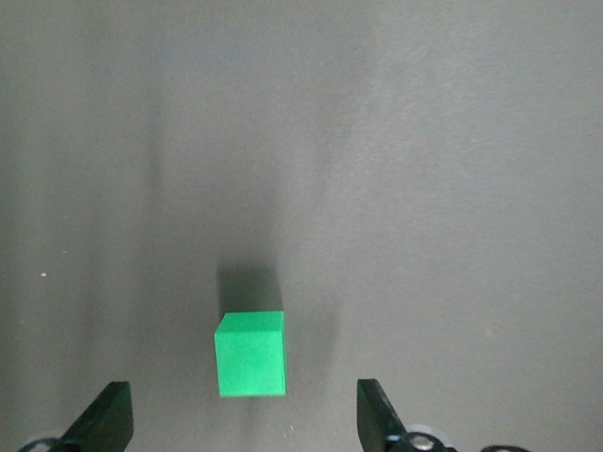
Before grasping, in my camera's picture, do I need to go up or down to point straight at the green cube near (251, 353)?
In the camera picture, the vertical way to aim at the green cube near (251, 353) is up.
